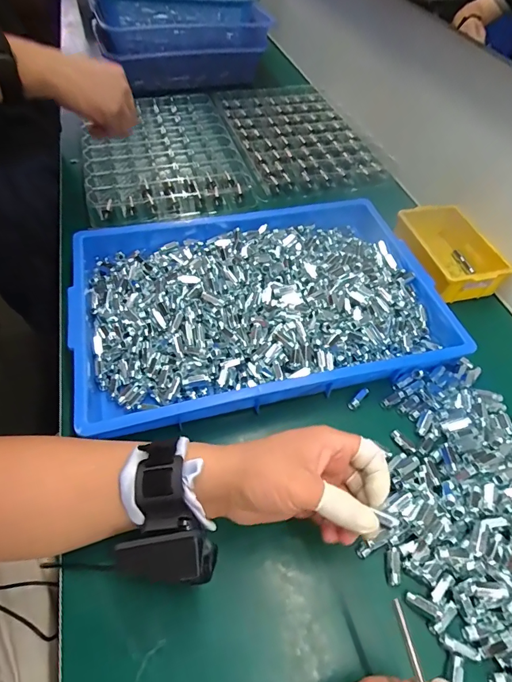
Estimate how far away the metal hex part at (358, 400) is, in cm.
43.1
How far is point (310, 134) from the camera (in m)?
0.756
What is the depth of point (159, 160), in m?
0.677
